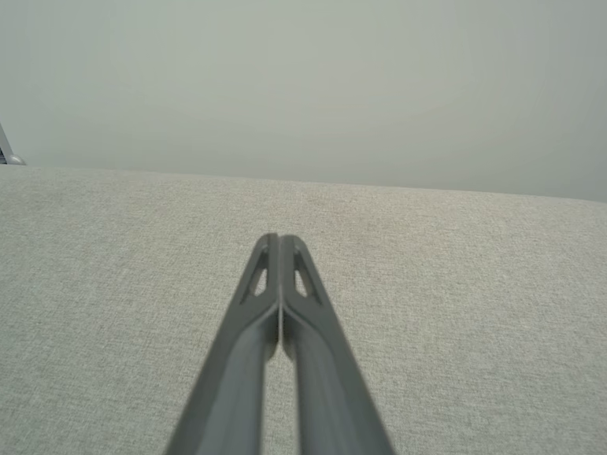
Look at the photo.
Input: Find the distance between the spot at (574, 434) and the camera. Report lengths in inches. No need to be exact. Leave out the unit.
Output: 9
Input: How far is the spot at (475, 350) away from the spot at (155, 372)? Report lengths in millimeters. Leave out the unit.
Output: 206
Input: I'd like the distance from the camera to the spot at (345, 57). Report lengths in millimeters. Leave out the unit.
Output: 576
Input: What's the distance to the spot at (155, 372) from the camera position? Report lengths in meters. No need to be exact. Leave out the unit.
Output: 0.24
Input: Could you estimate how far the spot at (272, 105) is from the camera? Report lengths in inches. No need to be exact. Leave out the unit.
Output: 25
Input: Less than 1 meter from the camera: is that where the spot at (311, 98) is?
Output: Yep.
